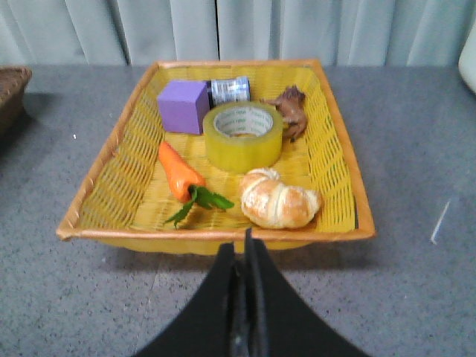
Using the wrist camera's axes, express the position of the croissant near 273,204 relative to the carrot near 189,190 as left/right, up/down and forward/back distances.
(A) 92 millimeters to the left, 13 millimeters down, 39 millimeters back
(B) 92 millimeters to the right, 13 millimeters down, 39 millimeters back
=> B
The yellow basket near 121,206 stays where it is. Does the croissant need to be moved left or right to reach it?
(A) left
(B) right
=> A
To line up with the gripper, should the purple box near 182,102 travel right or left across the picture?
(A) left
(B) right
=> B
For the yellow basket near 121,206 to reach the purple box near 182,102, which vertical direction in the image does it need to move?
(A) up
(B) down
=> A
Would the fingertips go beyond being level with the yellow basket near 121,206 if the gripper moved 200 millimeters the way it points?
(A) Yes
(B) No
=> B
